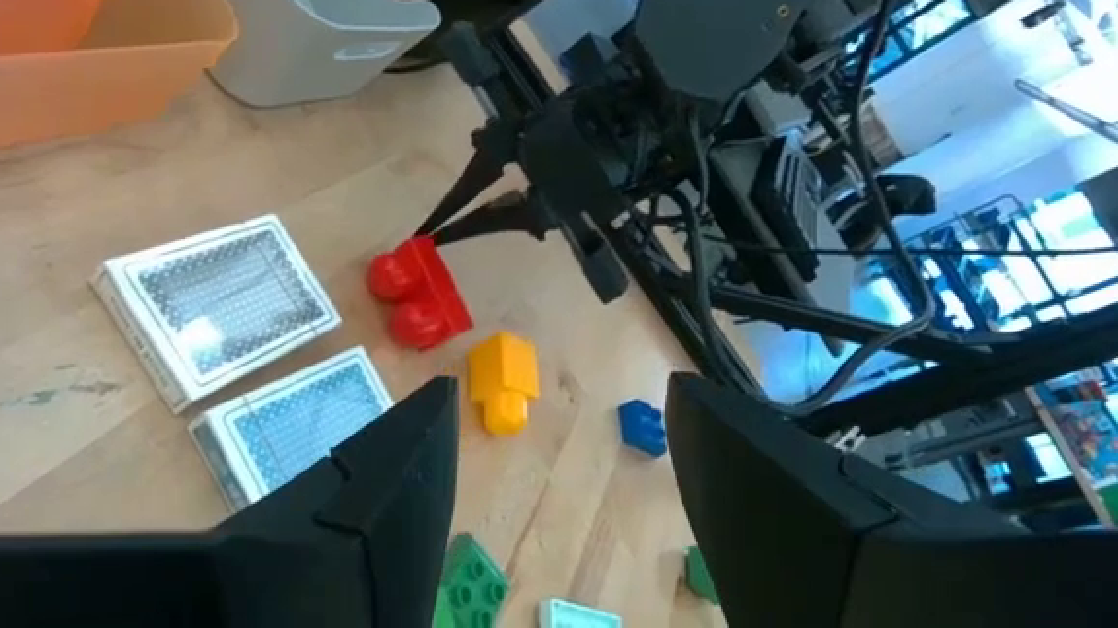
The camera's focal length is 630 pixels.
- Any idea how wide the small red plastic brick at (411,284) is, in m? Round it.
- About 0.04 m across.
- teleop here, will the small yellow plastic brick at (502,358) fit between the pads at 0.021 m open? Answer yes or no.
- No.
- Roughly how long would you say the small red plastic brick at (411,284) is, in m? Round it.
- Roughly 0.06 m.
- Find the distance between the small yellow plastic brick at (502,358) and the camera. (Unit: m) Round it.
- Depth: 0.39 m.
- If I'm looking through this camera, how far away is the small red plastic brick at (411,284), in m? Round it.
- About 0.36 m.
